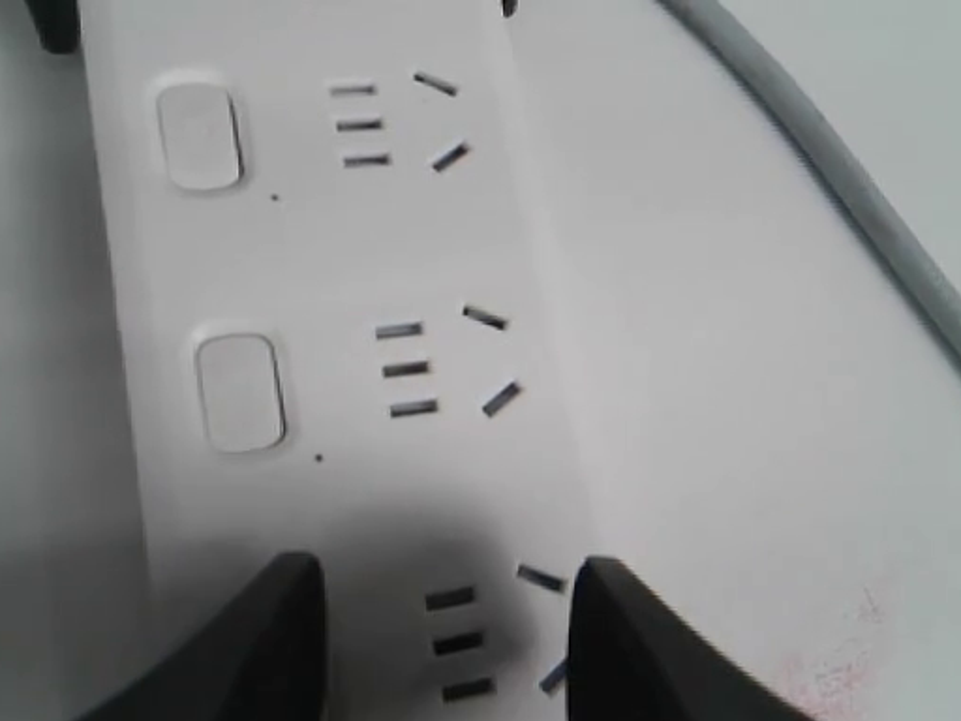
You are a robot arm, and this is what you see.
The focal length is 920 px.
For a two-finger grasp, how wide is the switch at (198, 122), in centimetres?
1.1 cm
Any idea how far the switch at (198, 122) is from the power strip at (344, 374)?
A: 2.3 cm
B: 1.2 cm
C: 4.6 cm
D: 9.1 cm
C
